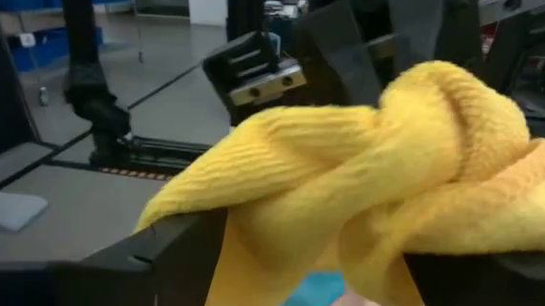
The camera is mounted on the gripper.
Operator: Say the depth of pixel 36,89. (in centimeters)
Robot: approximately 306.5 centimeters
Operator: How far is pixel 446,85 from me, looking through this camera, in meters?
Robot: approximately 0.073 meters
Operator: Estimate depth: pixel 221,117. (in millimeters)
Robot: approximately 2611 millimeters
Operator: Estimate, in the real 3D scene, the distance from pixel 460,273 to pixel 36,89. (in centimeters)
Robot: approximately 386.0 centimeters
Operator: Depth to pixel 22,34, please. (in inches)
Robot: approximately 113.7 inches
